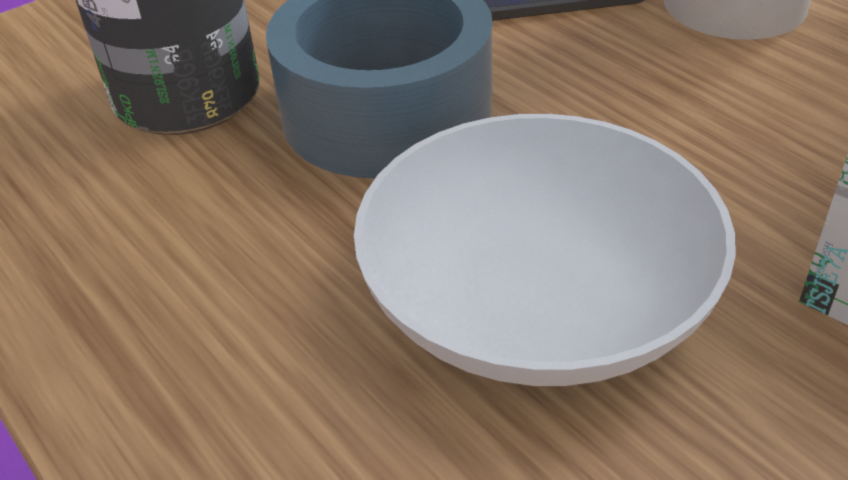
- Need to know the nearer one: the bowl located at [544, 248] or the spot at pixel [443, 448].
- It's the spot at pixel [443, 448].
- How far from the camera would you say the spot at pixel [630, 438] is? Answer in inches.
- Its depth is about 12.1 inches.
- Range to the spot at pixel [235, 85]? Answer in inches.
- I'd say 17.3 inches.
- The spot at pixel [26, 38] is how far from the camera? Answer in inches.
- It's 20.4 inches away.
- Depth estimate for the spot at pixel [504, 193], please. Answer in inches.
- It's about 15.1 inches away.
- what is distance of the spot at pixel [492, 107] to the camera
Answer in inches.
- I'd estimate 17.6 inches.
- How far into the scene is the spot at pixel [373, 43], counting from the camera? Answer in inches.
- About 18.4 inches from the camera.
